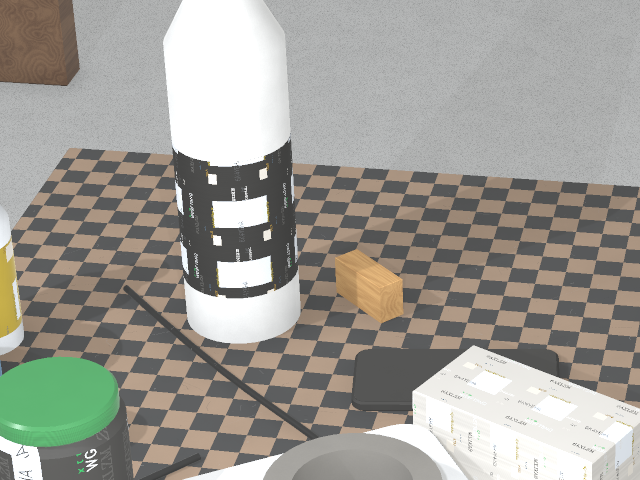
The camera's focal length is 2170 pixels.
Can you tell how far the block at (369, 286) is from the camera?
a) 2.5 m
b) 1.7 m
b
From this vantage point, how far off is the spot at (33, 314)?
a) 1.7 m
b) 1.0 m
a
Distance of the spot at (258, 11) from the lens?
a) 6.8 m
b) 2.5 m
c) 1.5 m
d) 4.1 m
c
Let me know the depth of the spot at (253, 321).
a) 1.6 m
b) 4.7 m
c) 2.8 m
a
Please give distance of the spot at (33, 314) from the spot at (538, 330).
a) 0.2 m
b) 0.4 m
b
Say the depth of the spot at (483, 390).
a) 0.9 m
b) 1.4 m
b
